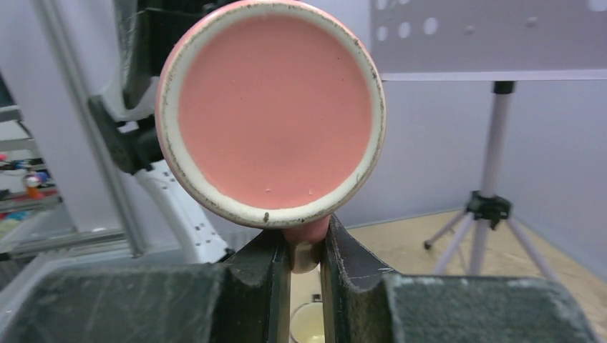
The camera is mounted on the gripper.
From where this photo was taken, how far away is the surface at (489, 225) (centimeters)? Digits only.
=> 43.8
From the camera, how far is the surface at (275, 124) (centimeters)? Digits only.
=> 9.3
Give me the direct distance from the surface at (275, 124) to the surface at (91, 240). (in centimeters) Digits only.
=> 111.4
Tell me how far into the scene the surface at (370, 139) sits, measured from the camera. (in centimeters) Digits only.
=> 9.3
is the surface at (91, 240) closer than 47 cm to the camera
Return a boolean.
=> False
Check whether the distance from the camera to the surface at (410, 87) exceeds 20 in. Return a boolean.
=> True
